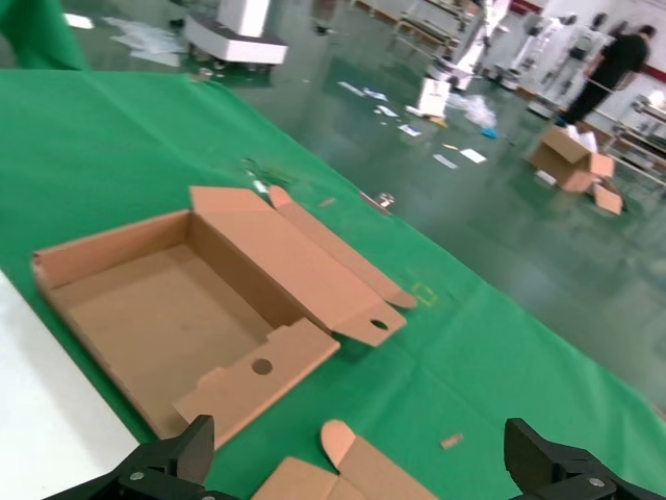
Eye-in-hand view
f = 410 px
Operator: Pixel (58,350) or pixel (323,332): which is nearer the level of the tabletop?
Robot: Pixel (58,350)
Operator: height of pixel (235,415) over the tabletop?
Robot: 46 mm
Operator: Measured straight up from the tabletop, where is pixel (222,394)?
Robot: 45 mm
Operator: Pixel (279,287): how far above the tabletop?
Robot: 42 mm
